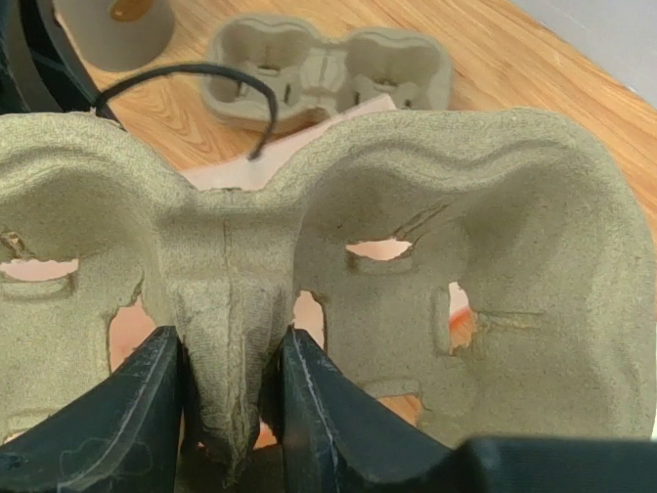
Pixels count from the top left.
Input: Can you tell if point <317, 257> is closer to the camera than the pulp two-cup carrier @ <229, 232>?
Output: no
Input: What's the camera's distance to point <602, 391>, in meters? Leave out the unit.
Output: 0.163
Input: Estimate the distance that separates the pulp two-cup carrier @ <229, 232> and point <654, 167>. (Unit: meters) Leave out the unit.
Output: 0.566
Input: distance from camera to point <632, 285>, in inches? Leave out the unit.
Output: 6.4
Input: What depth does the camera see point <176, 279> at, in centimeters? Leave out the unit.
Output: 12.5
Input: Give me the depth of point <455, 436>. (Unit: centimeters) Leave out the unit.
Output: 18.5
